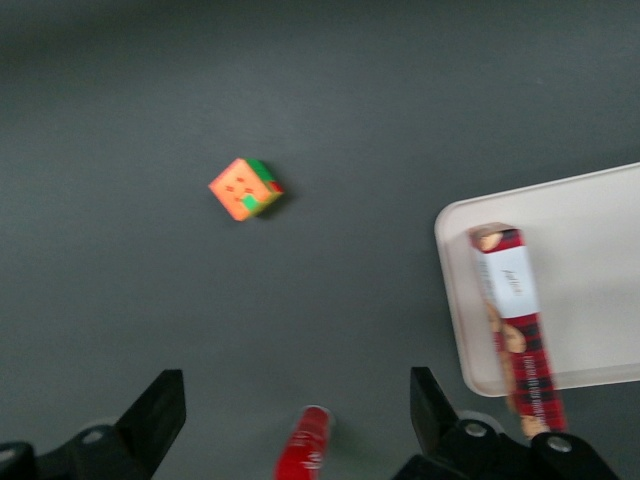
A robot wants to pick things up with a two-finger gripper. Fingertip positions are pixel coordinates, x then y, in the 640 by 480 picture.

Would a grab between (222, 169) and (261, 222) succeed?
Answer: Yes

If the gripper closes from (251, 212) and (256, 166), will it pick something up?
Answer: No

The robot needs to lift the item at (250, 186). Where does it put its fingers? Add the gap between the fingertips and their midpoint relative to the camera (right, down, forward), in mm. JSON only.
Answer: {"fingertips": [[249, 155], [251, 221]], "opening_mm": 88, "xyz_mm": [-97, -75, 516]}

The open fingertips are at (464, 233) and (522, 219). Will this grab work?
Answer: No

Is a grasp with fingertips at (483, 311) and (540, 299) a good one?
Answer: Yes

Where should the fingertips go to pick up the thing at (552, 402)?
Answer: [[488, 331], [544, 320]]

